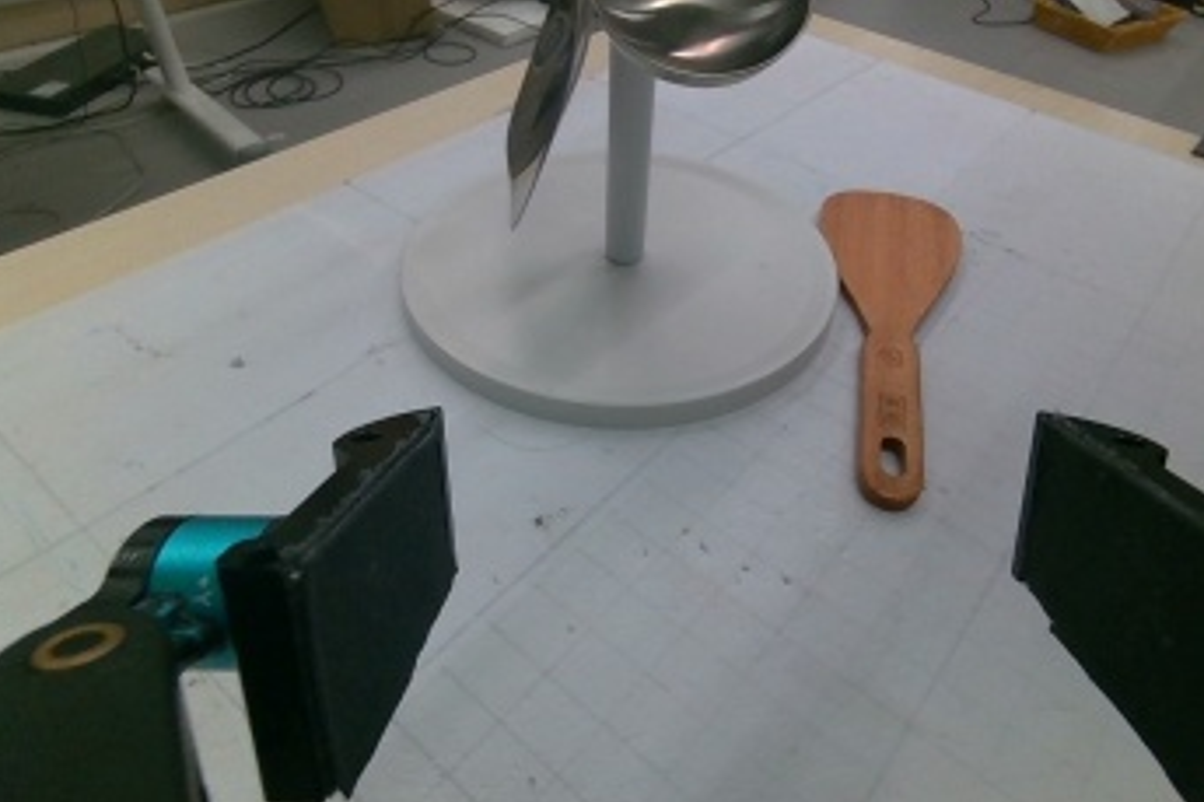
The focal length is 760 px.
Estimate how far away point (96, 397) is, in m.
0.301
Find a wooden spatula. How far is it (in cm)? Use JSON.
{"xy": [890, 232], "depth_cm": 40.4}
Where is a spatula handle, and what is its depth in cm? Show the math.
Pixel: (890, 432)
Opposite edges: (862, 420), (922, 420)
Apparent size = 922 − 862 = 60 px
Actual size ≈ 2.4 cm
Distance from the camera = focal length × actual size / apparent size = 760 × 2.4 / 60 = 30.4 cm
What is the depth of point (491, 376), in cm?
30.7
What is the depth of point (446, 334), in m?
0.322
